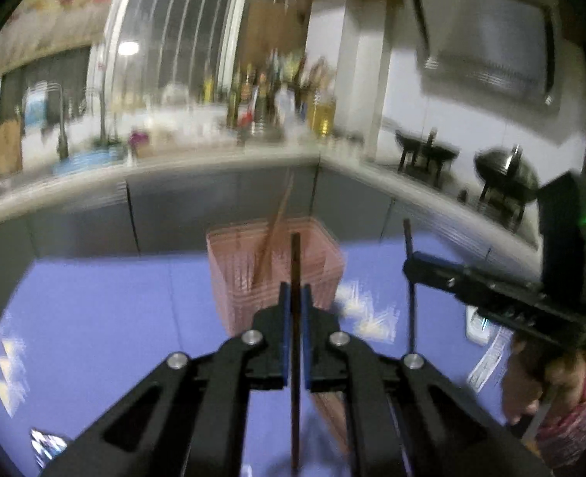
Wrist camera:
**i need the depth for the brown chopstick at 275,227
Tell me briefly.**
It's about 30.4 cm away.

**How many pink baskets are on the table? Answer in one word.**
One

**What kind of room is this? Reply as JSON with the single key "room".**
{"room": "kitchen"}

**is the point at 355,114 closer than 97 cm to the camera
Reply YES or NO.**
NO.

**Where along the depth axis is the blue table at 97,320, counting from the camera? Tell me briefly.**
The camera is 25.3 cm from the blue table at 97,320.

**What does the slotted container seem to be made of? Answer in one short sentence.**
It seems to be made of plastic.

